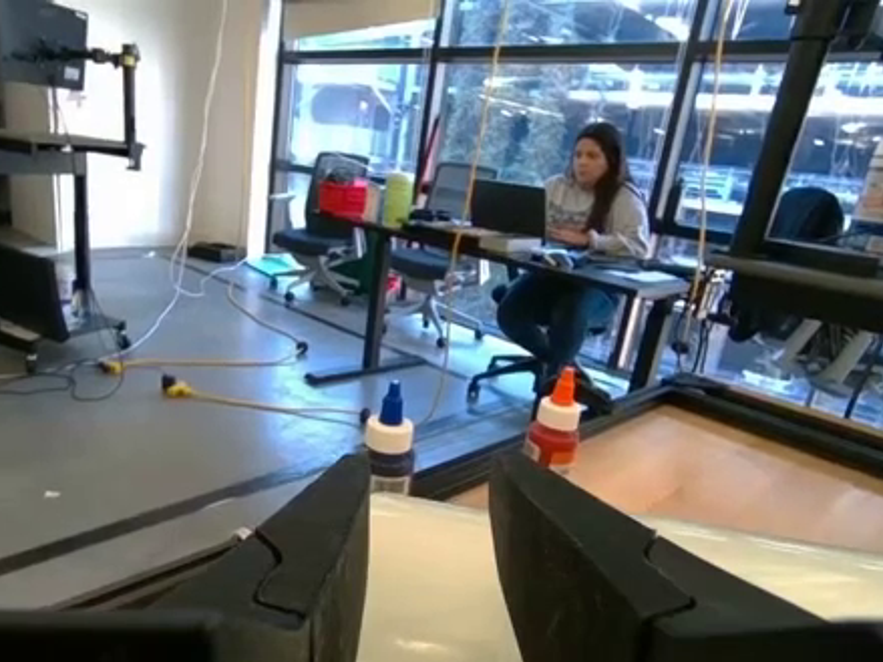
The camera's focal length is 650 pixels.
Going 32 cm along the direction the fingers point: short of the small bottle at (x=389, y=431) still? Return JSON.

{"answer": false}

